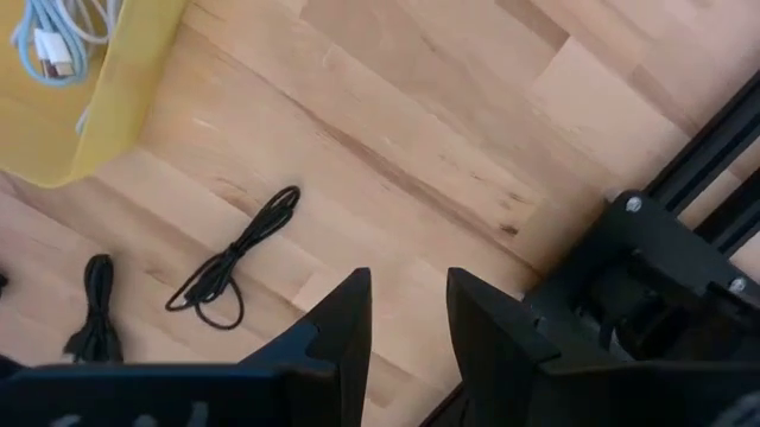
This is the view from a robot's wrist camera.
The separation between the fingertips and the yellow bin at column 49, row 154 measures 29.3 centimeters.
